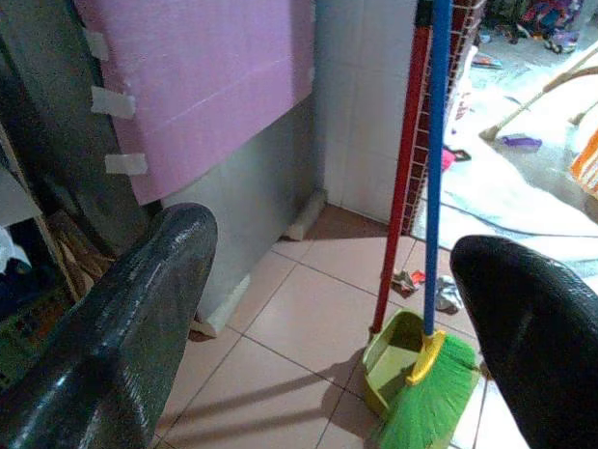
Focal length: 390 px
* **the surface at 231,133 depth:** 78 centimetres
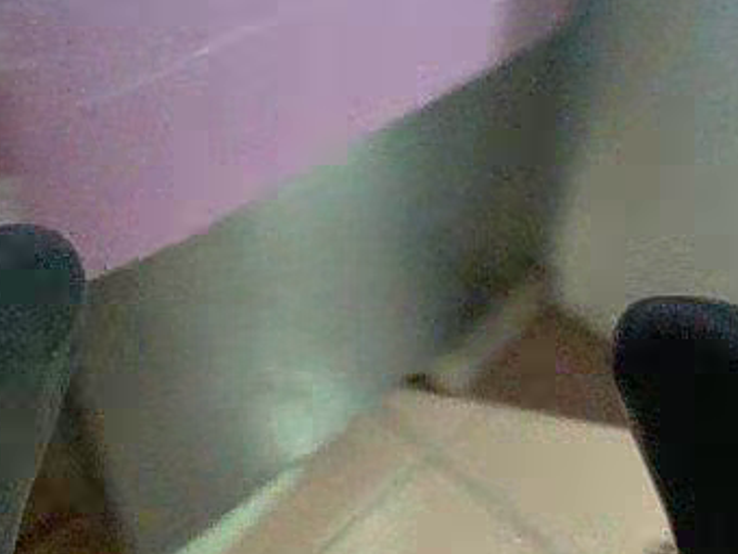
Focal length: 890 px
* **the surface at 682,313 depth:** 10 centimetres
